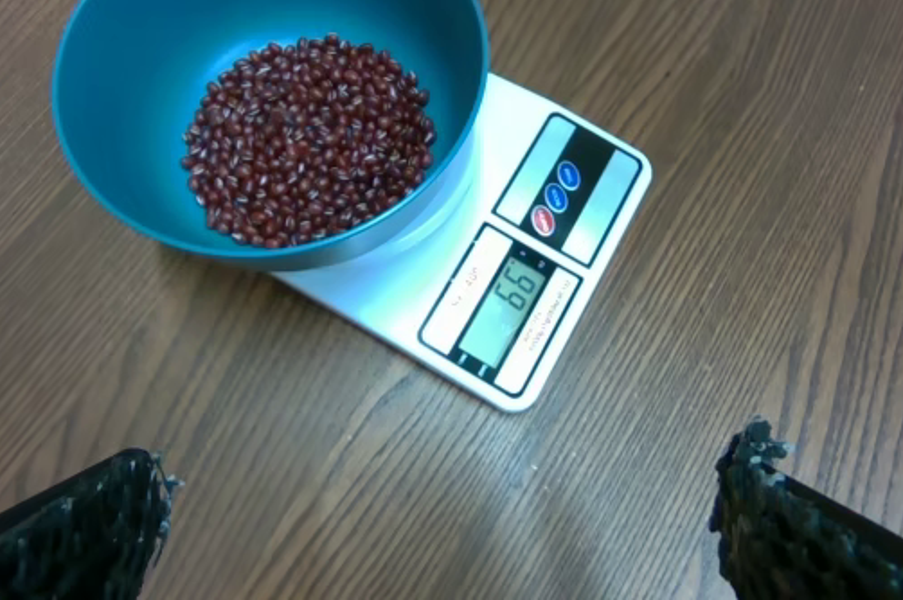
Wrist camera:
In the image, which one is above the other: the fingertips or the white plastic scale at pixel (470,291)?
The white plastic scale at pixel (470,291) appears above the fingertips in the image.
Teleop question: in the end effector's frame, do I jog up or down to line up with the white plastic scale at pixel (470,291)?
To aim directly at the white plastic scale at pixel (470,291), the end effector must shift, in its own frame, down.
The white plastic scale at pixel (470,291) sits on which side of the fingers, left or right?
Easy: right.
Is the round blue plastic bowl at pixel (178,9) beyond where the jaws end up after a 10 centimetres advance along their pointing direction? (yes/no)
yes
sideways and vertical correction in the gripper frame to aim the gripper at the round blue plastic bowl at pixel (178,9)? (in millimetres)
Move 123 millimetres to the left and 66 millimetres up.
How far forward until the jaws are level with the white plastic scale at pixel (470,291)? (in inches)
I'd say 6.9 inches.
